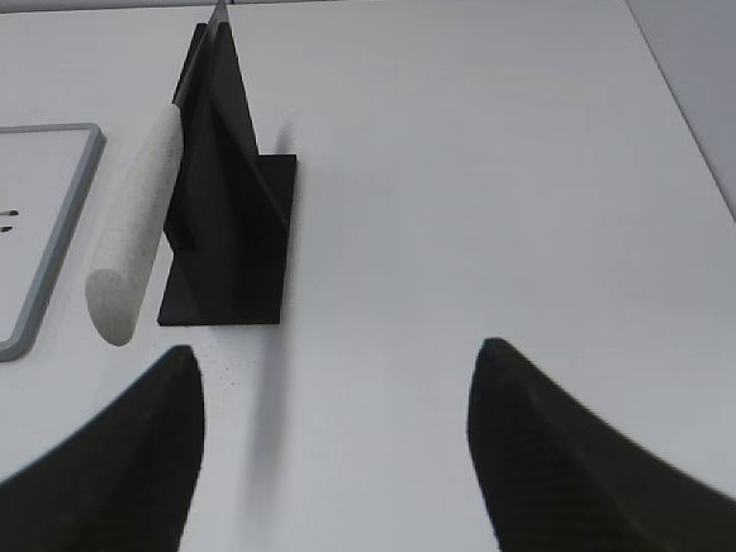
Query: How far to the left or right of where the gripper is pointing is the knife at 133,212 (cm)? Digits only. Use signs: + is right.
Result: -8
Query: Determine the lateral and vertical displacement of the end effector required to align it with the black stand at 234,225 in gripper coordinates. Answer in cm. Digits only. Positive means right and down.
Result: [-6, 7]
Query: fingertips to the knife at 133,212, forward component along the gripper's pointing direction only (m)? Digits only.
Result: 0.15
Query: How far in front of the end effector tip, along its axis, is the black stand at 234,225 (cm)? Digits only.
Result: 28
